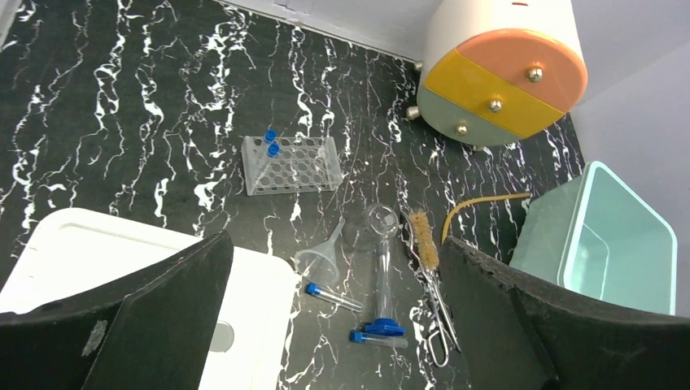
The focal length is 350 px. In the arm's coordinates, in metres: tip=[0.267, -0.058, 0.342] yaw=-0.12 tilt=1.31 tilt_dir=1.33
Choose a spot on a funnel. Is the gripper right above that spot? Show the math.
Funnel: at (320, 272)
Spot straight below the gripper: (228, 310)
Error right in the picture ≈ 0.116 m
Error up in the picture ≈ 0.054 m
Picture right, in the arm's axes = (cos(yaw), sin(yaw)) = (cos(-0.12), sin(-0.12)) = (0.993, -0.120)
Picture up, in the arm's axes = (-sin(yaw), cos(yaw)) = (0.120, 0.993)
Move = error right · picture right + error up · picture up = 0.116 · (0.993, -0.120) + 0.054 · (0.120, 0.993) = (0.122, 0.040) m
Target = tip + move = (0.267, -0.058) + (0.122, 0.040) = (0.389, -0.018) m
Length of the move = √(0.122² + 0.040²) = 0.128 m
Lined up (within 0.02 m)? 0.128 ≥ 0.02, so no
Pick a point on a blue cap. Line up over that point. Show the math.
Blue cap: at (384, 327)
Spot straight below the gripper: (228, 310)
Error right in the picture ≈ 0.186 m
Error up in the picture ≈ -0.018 m
Picture right, in the arm's axes = (cos(yaw), sin(yaw)) = (cos(-0.12), sin(-0.12)) = (0.993, -0.120)
Picture up, in the arm's axes = (-sin(yaw), cos(yaw)) = (0.120, 0.993)
Move = error right · picture right + error up · picture up = 0.186 · (0.993, -0.120) + (-0.018) · (0.120, 0.993) = (0.183, -0.040) m
Target = tip + move = (0.267, -0.058) + (0.183, -0.040) = (0.450, -0.098) m
Length of the move = √(0.183² + (-0.040)²) = 0.187 m
Already lined up (within 0.02 m)? 0.187 ≥ 0.02, so no
